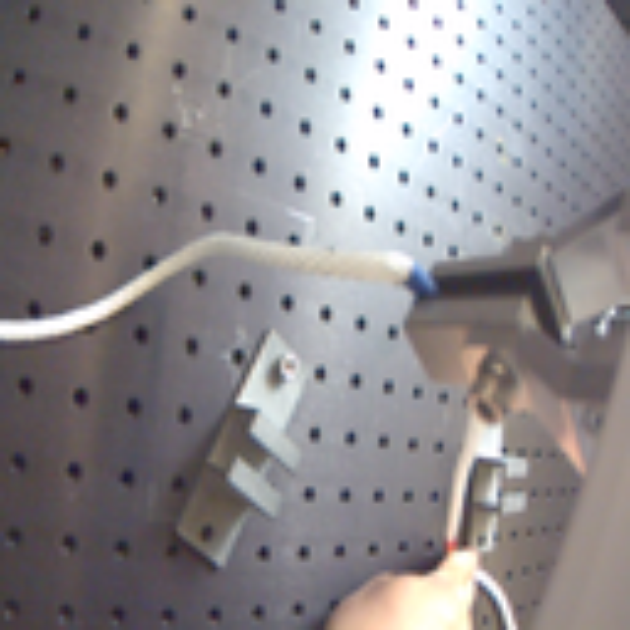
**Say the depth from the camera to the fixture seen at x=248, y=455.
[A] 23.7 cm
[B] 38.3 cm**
A

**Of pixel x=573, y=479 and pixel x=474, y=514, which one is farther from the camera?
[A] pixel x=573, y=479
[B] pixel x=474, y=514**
A

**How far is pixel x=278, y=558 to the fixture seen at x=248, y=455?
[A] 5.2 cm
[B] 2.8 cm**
A

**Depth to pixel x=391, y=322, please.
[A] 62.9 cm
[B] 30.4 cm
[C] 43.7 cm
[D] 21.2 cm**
B

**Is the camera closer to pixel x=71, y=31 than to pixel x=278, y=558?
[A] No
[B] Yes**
B

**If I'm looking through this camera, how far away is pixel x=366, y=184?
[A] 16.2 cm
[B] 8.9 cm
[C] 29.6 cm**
C

